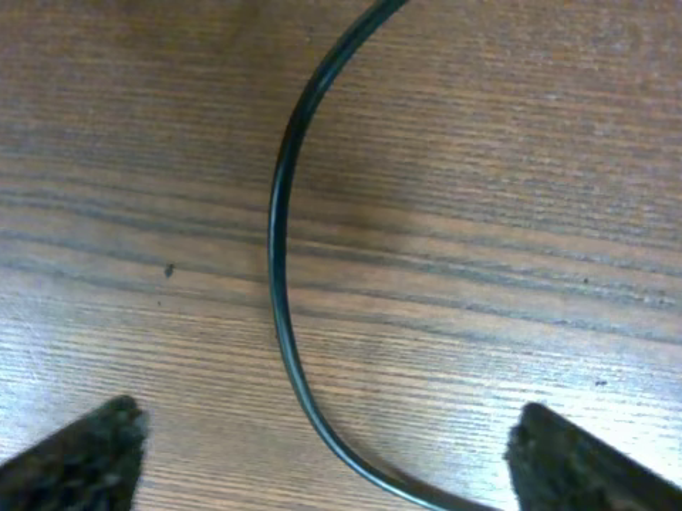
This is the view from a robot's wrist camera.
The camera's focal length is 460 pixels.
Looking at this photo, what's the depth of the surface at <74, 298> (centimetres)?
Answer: 14.9 centimetres
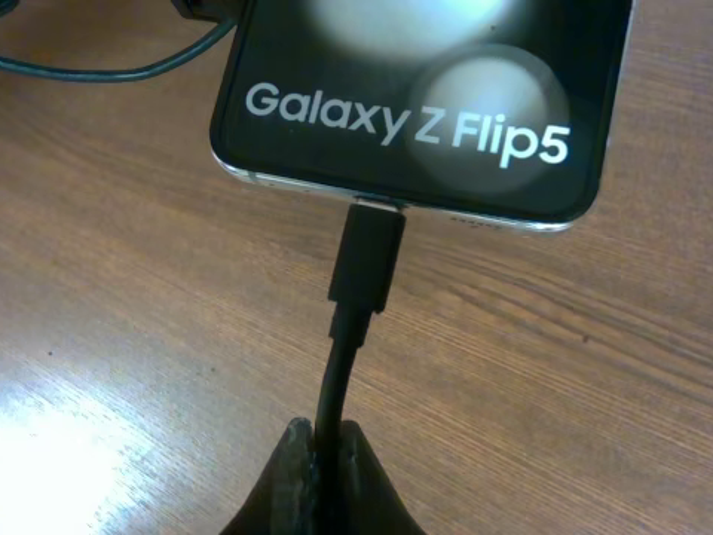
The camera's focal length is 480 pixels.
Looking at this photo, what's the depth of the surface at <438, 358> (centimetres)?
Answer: 29.3 centimetres
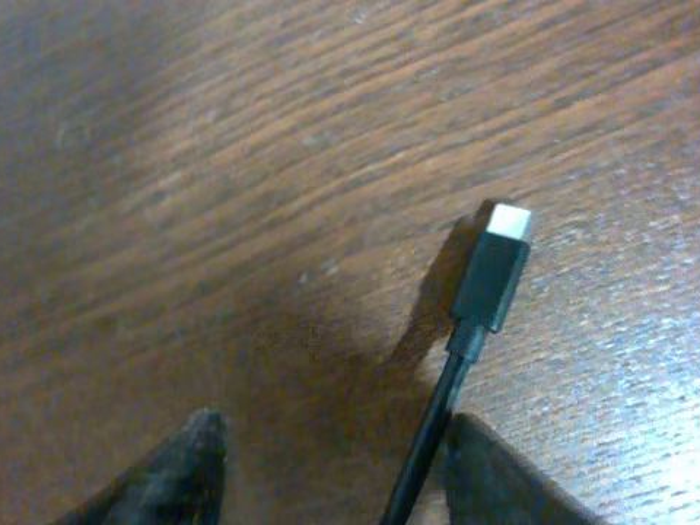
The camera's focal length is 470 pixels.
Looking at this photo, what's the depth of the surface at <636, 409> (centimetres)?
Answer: 9.5 centimetres
